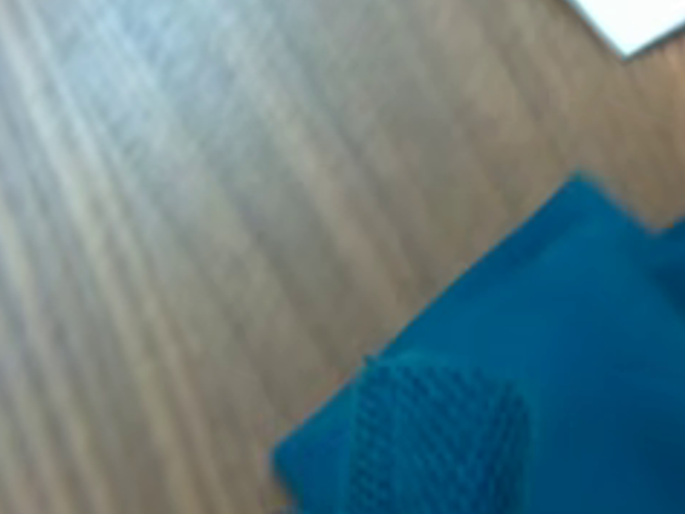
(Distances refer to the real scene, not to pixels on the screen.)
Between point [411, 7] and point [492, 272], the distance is 6.2 cm.
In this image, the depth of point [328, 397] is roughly 20.1 cm.
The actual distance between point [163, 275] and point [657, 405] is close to 11.2 cm.
